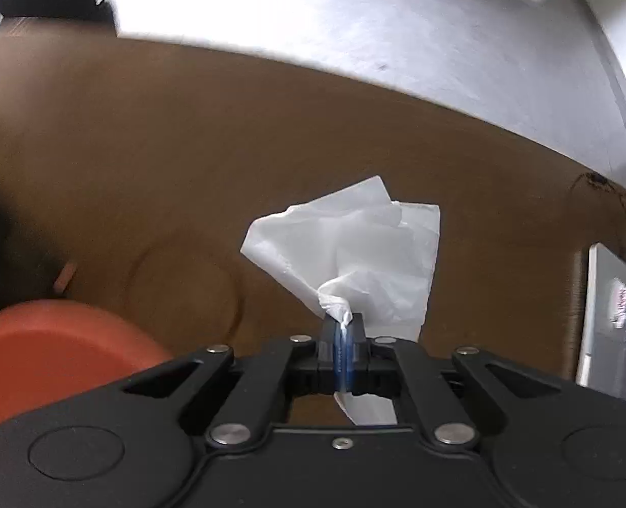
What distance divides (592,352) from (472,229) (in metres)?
0.228

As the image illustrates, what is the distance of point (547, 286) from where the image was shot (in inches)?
13.84

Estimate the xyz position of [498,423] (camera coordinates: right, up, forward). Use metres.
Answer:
(0.036, -0.034, 0.062)

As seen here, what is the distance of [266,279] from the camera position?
261 mm

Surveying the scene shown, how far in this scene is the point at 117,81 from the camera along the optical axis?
25.1 cm

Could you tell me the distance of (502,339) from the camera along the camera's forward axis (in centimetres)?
31.8

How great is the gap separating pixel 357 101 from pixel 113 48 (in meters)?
0.224

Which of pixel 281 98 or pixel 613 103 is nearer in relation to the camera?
pixel 281 98

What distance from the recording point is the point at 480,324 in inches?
12.28

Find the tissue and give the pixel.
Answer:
[357, 252]

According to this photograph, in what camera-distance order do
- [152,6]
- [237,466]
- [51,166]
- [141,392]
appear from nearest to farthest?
[237,466] → [141,392] → [51,166] → [152,6]

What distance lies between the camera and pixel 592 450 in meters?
0.043

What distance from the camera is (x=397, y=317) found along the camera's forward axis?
14.4 centimetres

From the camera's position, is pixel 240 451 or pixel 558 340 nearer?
pixel 240 451

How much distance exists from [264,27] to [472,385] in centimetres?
137.5

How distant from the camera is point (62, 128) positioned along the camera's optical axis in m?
0.230

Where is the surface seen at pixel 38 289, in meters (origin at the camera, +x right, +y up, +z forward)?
(-0.187, -0.023, 0.205)

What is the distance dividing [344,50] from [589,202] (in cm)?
109.1
